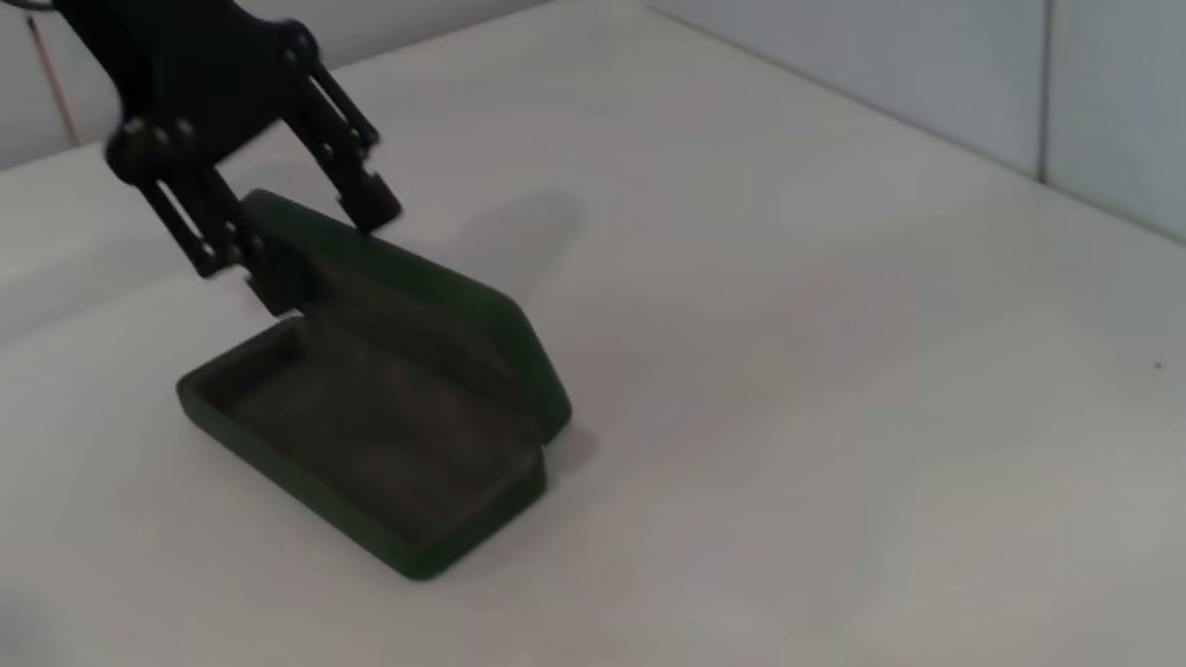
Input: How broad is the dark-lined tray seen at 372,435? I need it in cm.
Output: Looks like 10.1 cm.
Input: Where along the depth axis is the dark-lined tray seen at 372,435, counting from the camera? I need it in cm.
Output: Around 49.1 cm.
